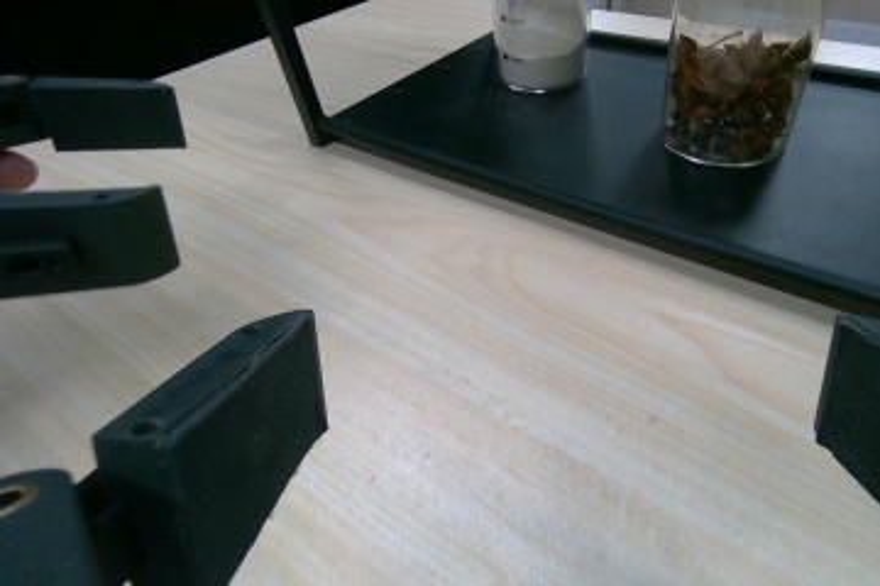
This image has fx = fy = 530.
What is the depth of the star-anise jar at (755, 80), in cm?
23.5
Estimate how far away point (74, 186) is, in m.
0.298
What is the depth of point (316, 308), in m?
0.215
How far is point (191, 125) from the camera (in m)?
0.348
